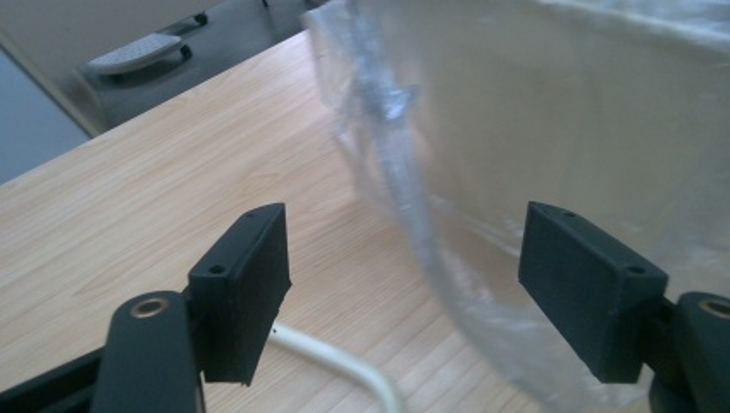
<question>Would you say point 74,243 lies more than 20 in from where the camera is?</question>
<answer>No</answer>
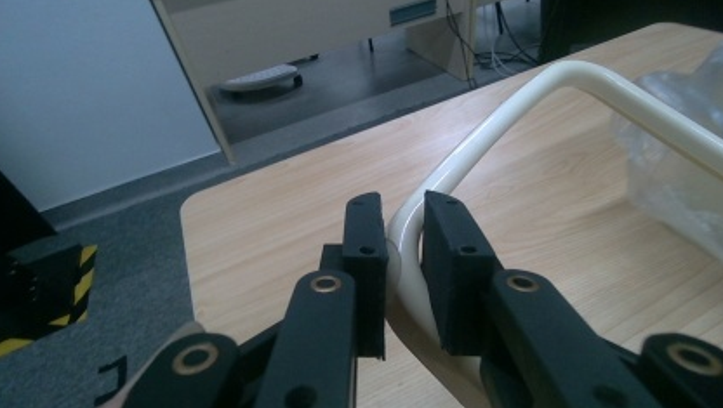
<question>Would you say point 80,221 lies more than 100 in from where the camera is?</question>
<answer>No</answer>
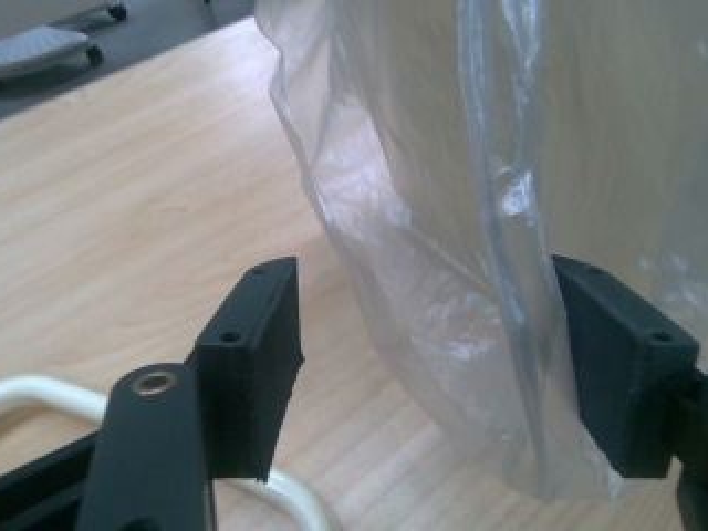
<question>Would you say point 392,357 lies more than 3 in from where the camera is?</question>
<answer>Yes</answer>
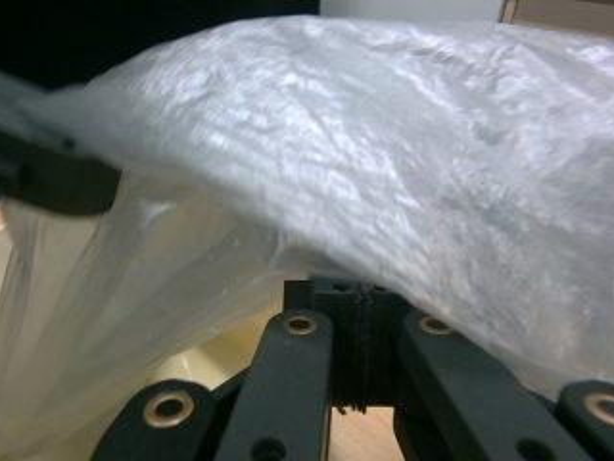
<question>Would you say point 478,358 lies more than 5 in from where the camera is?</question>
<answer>No</answer>
